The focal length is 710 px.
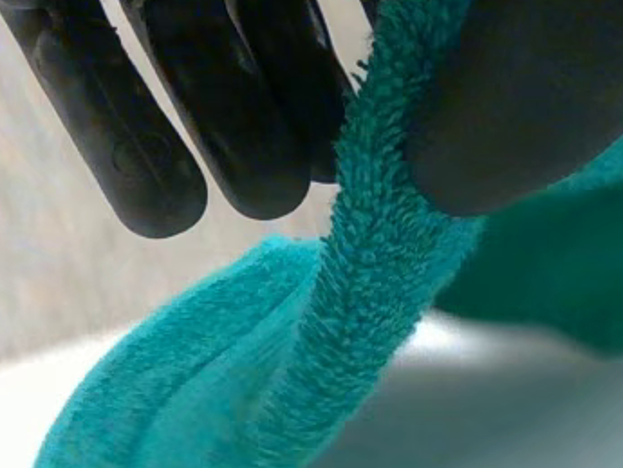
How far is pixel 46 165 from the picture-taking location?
2.135ft

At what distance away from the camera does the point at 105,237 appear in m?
0.676

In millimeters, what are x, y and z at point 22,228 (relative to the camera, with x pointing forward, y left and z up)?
(656, 262, 5)

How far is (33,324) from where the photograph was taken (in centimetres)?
67.4

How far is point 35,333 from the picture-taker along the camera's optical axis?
2.217 feet

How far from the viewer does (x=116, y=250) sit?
2.232 feet

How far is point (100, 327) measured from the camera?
0.689m

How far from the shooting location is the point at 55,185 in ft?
2.152

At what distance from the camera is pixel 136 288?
0.692m

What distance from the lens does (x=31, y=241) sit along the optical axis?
66.0cm

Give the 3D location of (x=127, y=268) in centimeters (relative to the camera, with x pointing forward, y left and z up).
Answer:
(68.6, 17.5, -3.2)
